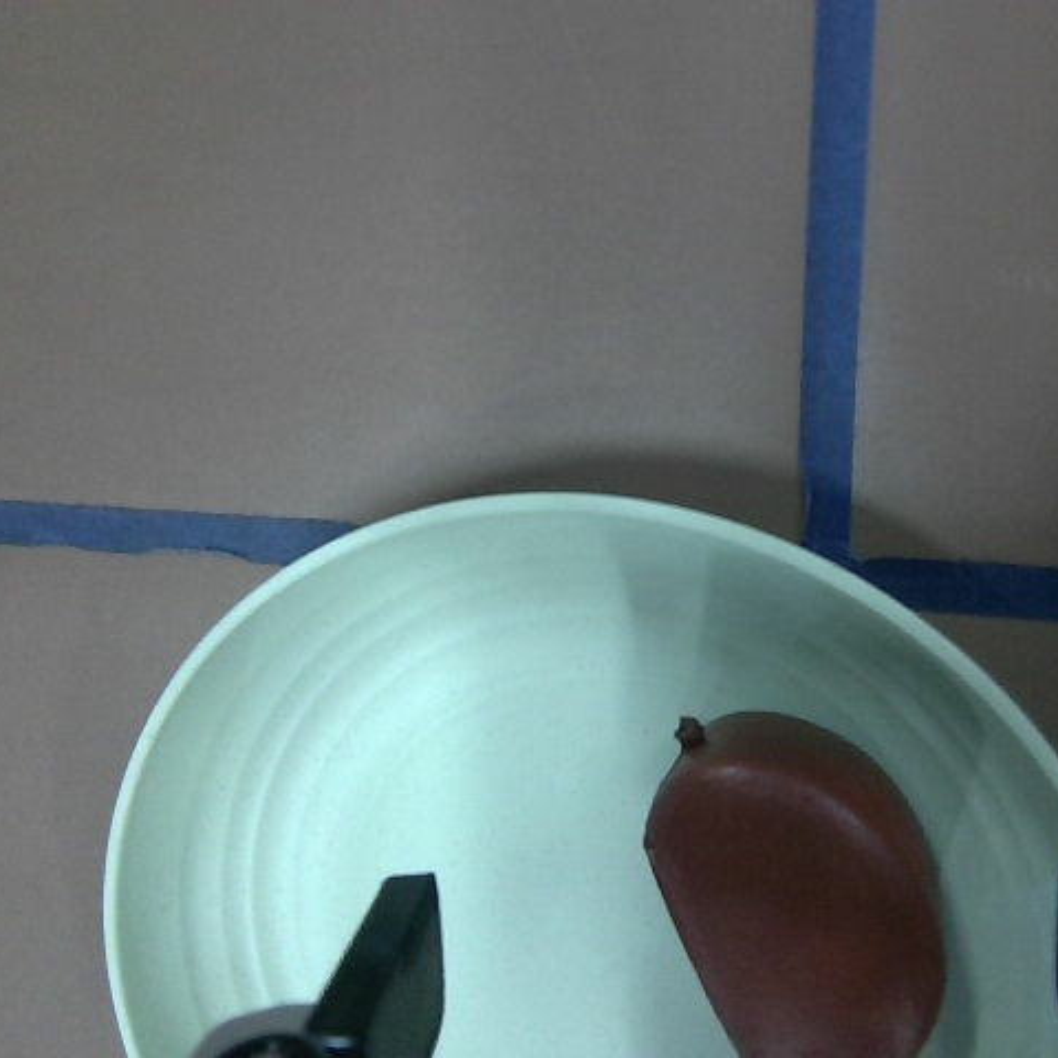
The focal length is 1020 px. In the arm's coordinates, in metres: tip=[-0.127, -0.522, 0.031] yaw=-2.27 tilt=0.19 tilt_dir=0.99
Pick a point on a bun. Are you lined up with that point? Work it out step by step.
Bun: at (803, 884)
Where the gripper would land: (743, 892)
Gap right in the image ≈ 0.009 m
Gap up in the image ≈ 0.001 m
Image right, in the arm's axes = (cos(yaw), sin(yaw)) = (cos(-2.27), sin(-2.27)) = (-0.644, -0.765)
Image up, in the arm's axes = (-sin(yaw), cos(yaw)) = (0.765, -0.644)
Move = gap right × image right + gap up × image up = 0.009 × (-0.644, -0.765) + 0.001 × (0.765, -0.644) = (-0.005, -0.008) m
New position = tip + move = (-0.127, -0.522) + (-0.005, -0.008) = (-0.132, -0.530) m
Distance to move = √((-0.005)² + (-0.008)²) = 0.009 m
Lined up (within 0.02 m)? 0.009 < 0.02, so yes
